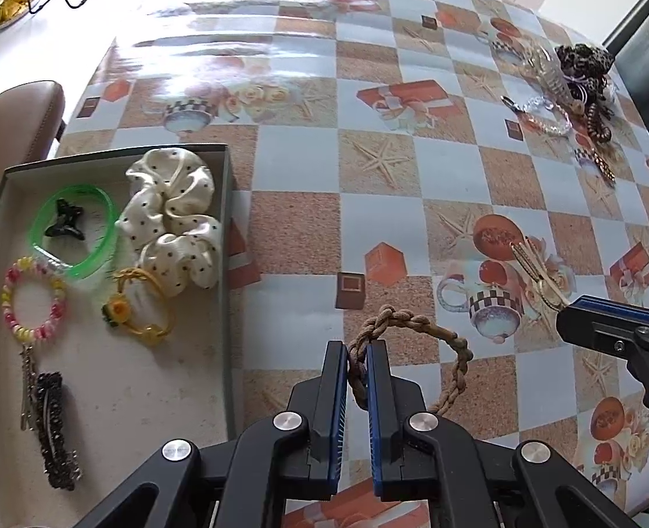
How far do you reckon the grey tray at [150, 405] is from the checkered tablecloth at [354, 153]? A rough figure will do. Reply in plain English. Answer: The real-world distance between the grey tray at [150, 405] and the checkered tablecloth at [354, 153] is approximately 24 cm.
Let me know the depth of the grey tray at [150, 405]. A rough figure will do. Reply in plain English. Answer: From where the picture was taken, the grey tray at [150, 405] is about 20 cm away.
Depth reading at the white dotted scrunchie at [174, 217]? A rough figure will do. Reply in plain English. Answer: Measured from the camera, the white dotted scrunchie at [174, 217] is 21 cm away.
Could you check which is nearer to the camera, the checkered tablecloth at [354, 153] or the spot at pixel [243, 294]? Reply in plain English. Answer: Weighing the checkered tablecloth at [354, 153] against the spot at pixel [243, 294] for camera distance, the nearer is the spot at pixel [243, 294].
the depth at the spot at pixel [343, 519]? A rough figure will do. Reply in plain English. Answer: The photo places the spot at pixel [343, 519] at a depth of 19 cm.
